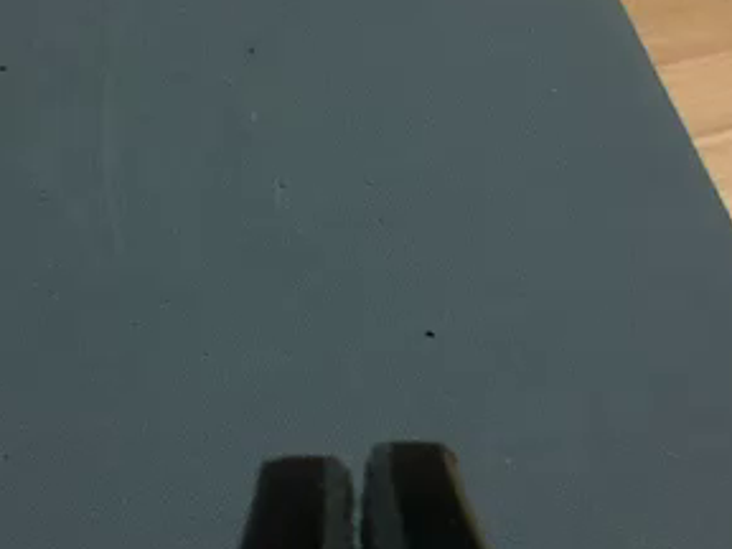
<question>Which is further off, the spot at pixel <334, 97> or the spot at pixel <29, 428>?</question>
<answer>The spot at pixel <334, 97></answer>
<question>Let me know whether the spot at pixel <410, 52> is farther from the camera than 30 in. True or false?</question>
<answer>False</answer>
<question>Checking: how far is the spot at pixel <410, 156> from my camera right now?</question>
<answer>12.3 in</answer>
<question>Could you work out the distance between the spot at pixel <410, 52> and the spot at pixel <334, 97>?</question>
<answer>0.8 in</answer>
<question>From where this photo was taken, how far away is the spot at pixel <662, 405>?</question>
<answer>11.0 in</answer>
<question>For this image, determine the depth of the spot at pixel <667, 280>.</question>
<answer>11.6 in</answer>
